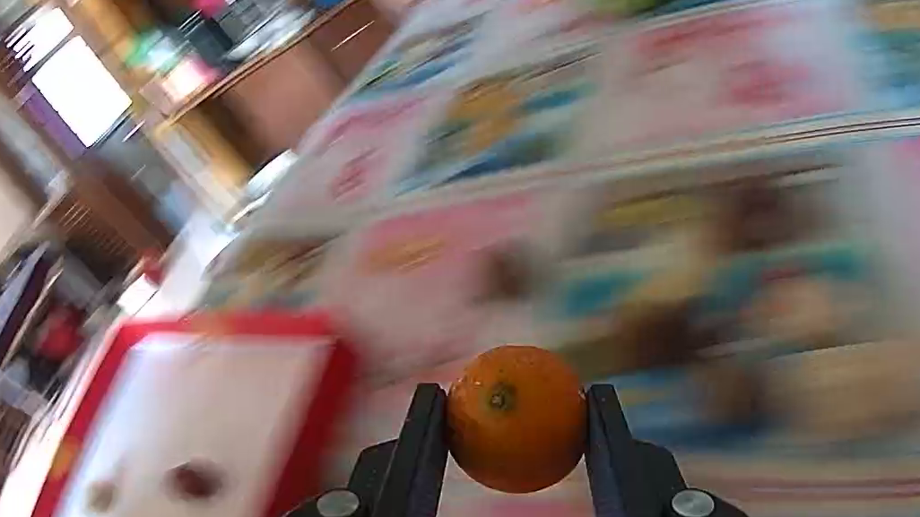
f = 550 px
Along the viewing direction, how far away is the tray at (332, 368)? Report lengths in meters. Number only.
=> 0.230
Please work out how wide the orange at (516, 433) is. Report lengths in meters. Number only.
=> 0.028
